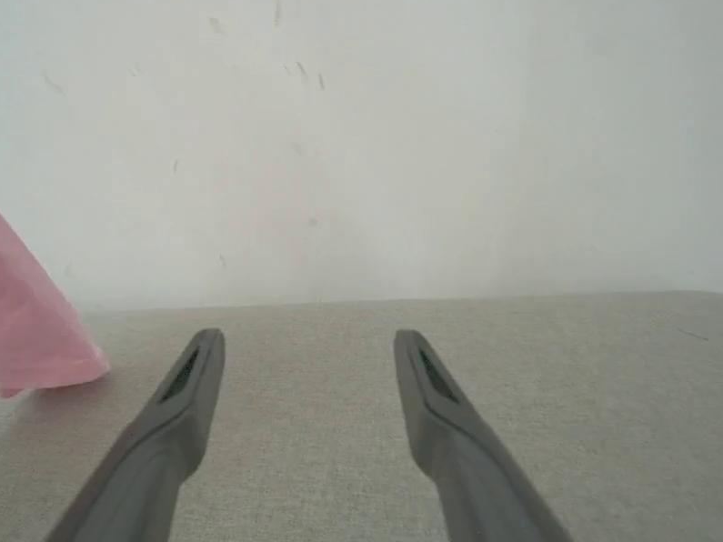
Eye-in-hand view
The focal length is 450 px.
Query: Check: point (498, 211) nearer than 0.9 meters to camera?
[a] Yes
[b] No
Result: a
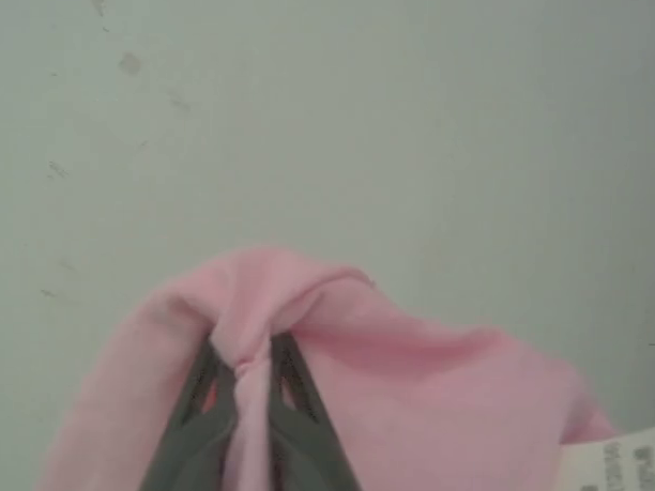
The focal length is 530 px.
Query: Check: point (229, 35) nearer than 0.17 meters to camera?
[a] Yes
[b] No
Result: b
